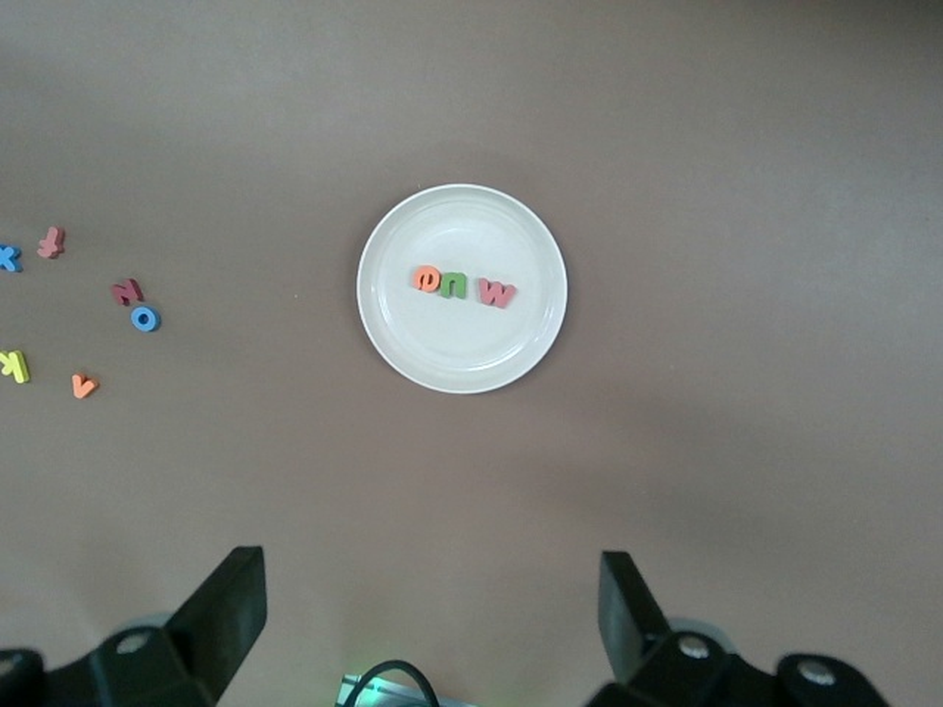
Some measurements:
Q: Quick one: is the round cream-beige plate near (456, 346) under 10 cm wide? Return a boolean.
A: false
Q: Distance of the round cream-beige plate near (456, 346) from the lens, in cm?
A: about 57.4 cm
